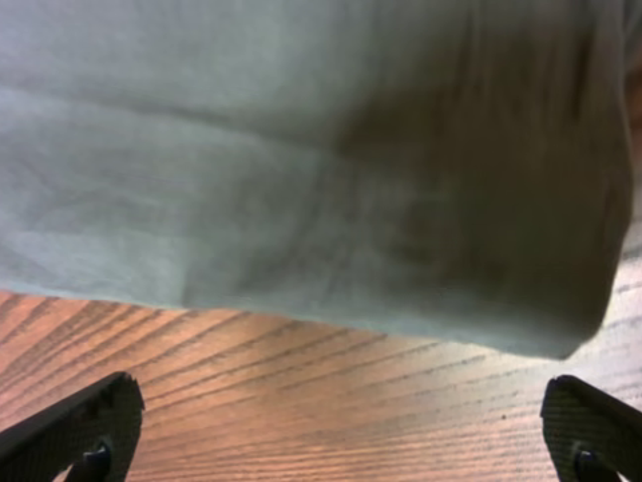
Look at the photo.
1. Which is the more faraway one, the surface at 109,190 or the surface at 425,180? Reply in plain English.
I'd go with the surface at 109,190.
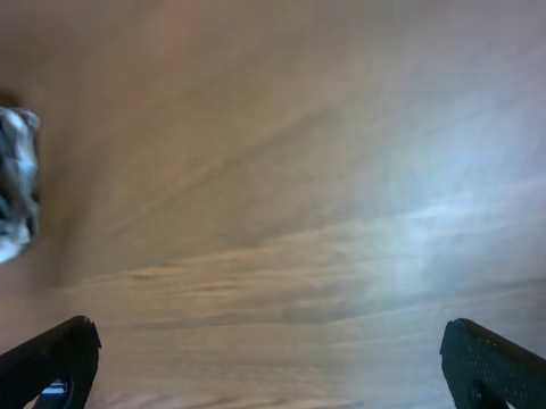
2. Which is the more faraway one, the surface at 64,293 or the surface at 504,260? Reply in plain English.
I'd go with the surface at 64,293.
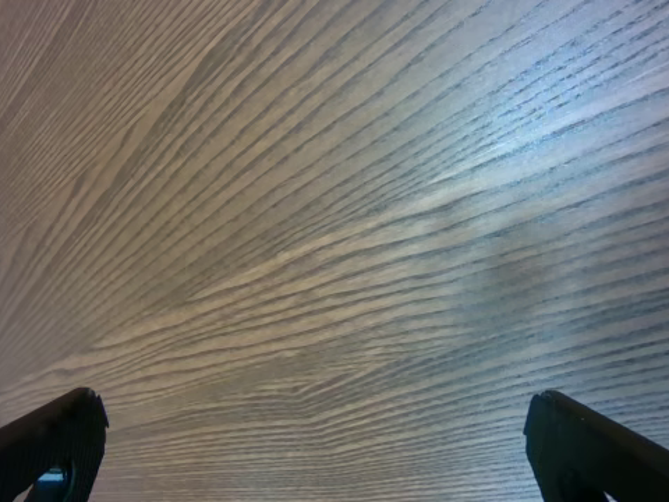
3. Which is the more faraway one, the surface at 664,52 or the surface at 318,92? Reply in plain English.
I'd go with the surface at 318,92.
